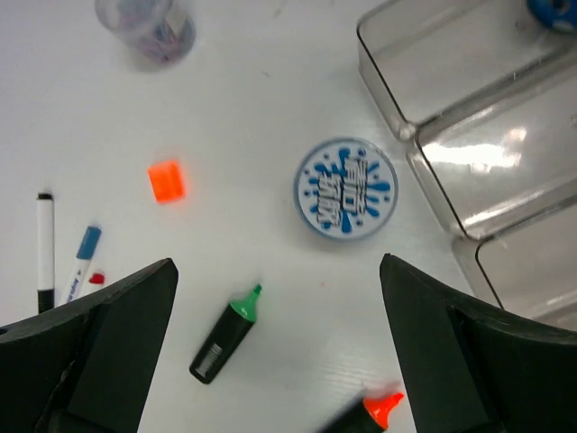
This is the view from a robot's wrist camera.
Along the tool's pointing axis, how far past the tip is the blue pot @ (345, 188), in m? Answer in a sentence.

In the pointing direction, the distance still to close between the jaws and the blue pot @ (345, 188) is 0.074 m.

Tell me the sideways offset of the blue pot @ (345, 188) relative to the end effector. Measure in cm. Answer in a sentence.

With respect to the gripper tips, the lateral displacement of the blue pot @ (345, 188) is 4.0 cm to the right.

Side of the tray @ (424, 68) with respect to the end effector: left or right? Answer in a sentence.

Aligning the TCP with the tray @ (424, 68) requires a shift to the right.

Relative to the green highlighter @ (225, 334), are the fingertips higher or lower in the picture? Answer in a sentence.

The fingertips are higher in the picture.

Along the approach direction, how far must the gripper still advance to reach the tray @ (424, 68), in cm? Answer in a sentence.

The forward distance from the fingertips along the tool axis to the tray @ (424, 68) is 18.4 cm.

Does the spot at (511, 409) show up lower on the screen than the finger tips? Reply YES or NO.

YES.

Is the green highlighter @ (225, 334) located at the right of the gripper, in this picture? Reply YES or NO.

NO.

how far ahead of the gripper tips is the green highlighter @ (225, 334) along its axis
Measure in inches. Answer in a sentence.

The fingertips would draw even with the green highlighter @ (225, 334) after a forward move of 1.4 in.

